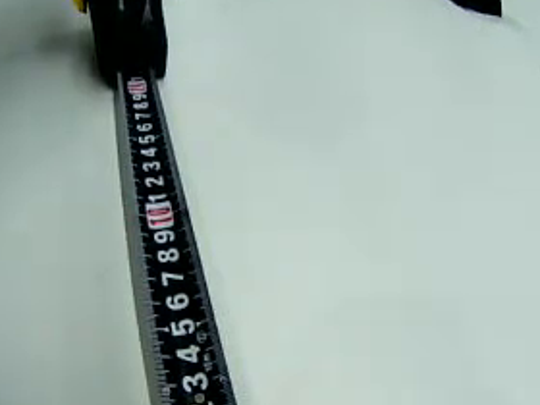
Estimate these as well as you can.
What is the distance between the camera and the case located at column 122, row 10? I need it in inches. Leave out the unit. 8.1
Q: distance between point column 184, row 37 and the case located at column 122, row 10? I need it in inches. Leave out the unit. 3.3
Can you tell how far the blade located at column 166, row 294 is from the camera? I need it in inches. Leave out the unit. 5.6
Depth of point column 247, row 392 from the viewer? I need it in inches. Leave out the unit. 5.2
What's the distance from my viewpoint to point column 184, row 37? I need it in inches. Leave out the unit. 11.3
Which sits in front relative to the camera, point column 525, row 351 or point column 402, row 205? point column 525, row 351
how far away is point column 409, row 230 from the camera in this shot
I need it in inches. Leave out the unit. 7.3
